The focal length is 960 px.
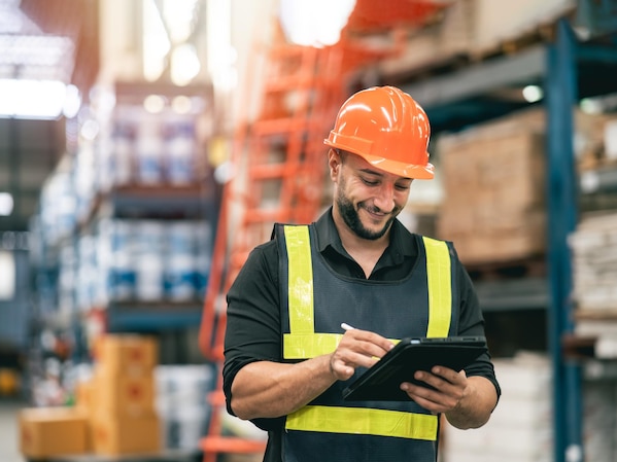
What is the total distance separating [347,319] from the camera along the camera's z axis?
217 cm

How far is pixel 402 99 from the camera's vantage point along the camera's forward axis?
7.72 feet

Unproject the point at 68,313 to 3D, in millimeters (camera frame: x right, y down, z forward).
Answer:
(-2759, 947, 11040)

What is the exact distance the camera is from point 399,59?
5.97 metres

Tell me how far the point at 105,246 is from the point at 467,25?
3.59m

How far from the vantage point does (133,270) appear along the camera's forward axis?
24.5 ft

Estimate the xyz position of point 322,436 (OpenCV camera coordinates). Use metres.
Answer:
(0.03, 0.46, 2.15)

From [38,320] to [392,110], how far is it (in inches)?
576

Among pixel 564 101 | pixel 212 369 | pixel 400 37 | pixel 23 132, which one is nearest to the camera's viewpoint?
pixel 564 101

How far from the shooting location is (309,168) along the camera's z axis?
674cm

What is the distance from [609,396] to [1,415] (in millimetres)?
13951

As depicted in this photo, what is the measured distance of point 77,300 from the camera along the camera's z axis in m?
9.75

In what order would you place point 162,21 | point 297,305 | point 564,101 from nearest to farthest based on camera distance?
point 297,305
point 564,101
point 162,21

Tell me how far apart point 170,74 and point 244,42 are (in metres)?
1.35

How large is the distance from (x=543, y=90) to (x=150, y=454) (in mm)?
3921

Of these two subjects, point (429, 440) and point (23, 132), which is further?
point (23, 132)

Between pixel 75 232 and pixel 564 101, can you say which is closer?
pixel 564 101

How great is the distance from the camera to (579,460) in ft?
15.5

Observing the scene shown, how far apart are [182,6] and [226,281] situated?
383cm

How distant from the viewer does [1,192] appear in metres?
26.3

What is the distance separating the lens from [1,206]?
27.3m

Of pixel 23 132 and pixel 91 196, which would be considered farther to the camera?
pixel 23 132

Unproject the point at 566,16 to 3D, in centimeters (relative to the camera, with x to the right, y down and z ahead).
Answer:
(128, -107, 478)
